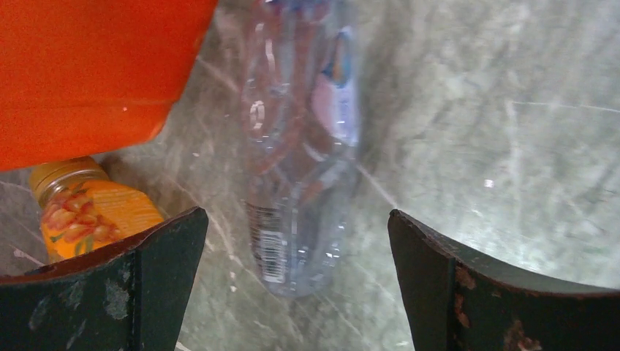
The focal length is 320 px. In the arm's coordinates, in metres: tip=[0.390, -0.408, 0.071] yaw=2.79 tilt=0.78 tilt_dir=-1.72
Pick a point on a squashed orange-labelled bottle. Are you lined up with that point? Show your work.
Squashed orange-labelled bottle: at (97, 211)
Where the gripper would land if lowered vertically: (303, 207)
Error right in the image ≈ -0.119 m
Error up in the image ≈ -0.007 m
Image right, in the arm's axes = (cos(yaw), sin(yaw)) = (cos(2.79), sin(2.79)) = (-0.939, 0.344)
Image up, in the arm's axes = (-sin(yaw), cos(yaw)) = (-0.344, -0.939)
Move = error right · image right + error up · image up = -0.119 · (-0.939, 0.344) + (-0.007) · (-0.344, -0.939) = (0.114, -0.034) m
Target = tip + move = (0.390, -0.408) + (0.114, -0.034) = (0.504, -0.442) m
Length of the move = √(0.114² + (-0.034)²) = 0.119 m
Lined up (within 0.02 m)? 0.119 ≥ 0.02, so no
